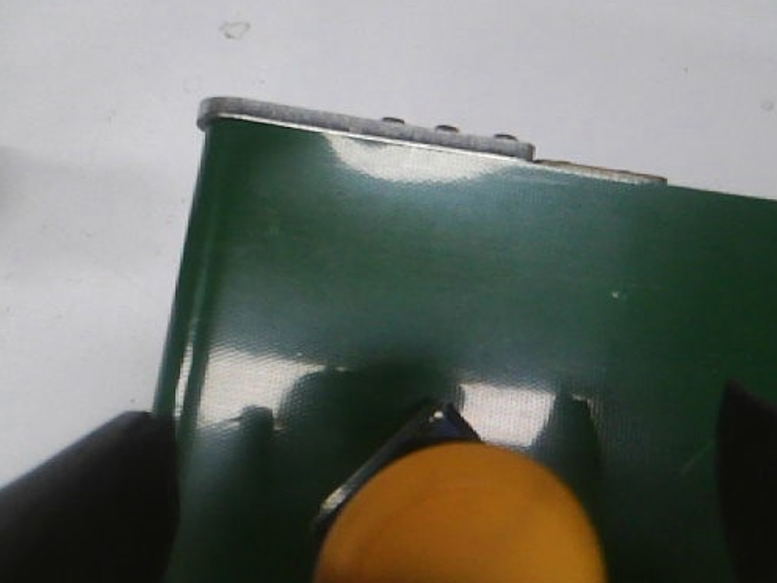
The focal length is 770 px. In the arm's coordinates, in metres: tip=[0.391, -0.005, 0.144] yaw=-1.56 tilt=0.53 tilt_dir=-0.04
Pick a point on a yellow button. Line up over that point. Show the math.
Yellow button: at (462, 575)
Where the gripper would land: (441, 504)
Error right in the picture ≈ 0.002 m
Error up in the picture ≈ -0.008 m
Picture right, in the arm's axes = (cos(yaw), sin(yaw)) = (cos(-1.56), sin(-1.56)) = (0.011, -1.000)
Picture up, in the arm's axes = (-sin(yaw), cos(yaw)) = (1.000, 0.011)
Move = error right * picture right + error up * picture up = 0.002 * (0.011, -1.000) + (-0.008) * (1.000, 0.011) = (-0.008, -0.002) m
New position = tip + move = (0.391, -0.005) + (-0.008, -0.002) = (0.383, -0.007) m
Distance to move = sqrt((-0.008)^2 + (-0.002)^2) = 0.008 m
Lined up before the move (within 0.02 m)? 0.008 < 0.02, so yes
